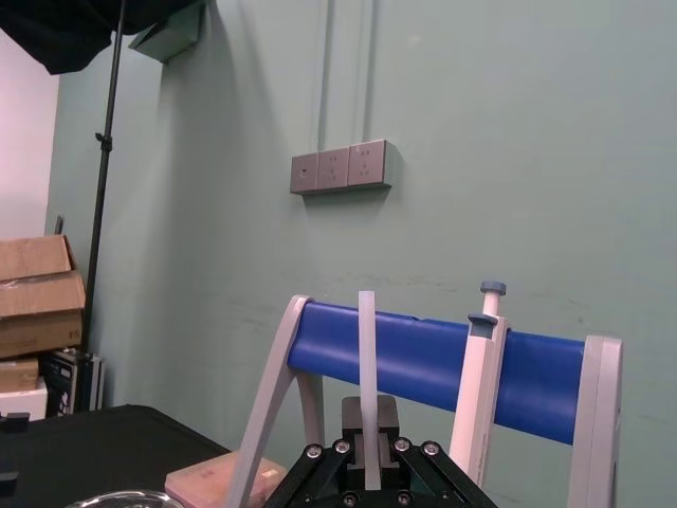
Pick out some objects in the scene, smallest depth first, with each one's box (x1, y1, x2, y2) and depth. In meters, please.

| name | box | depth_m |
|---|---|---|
| blue and white rack | [224, 295, 623, 508] | 0.279 |
| pink wall socket | [317, 147, 349, 189] | 0.901 |
| pink wall socket | [290, 153, 318, 194] | 0.956 |
| black box | [39, 348, 105, 417] | 1.181 |
| white box | [0, 378, 48, 421] | 1.490 |
| cardboard box | [0, 359, 38, 393] | 1.507 |
| cardboard box | [0, 235, 85, 359] | 1.598 |

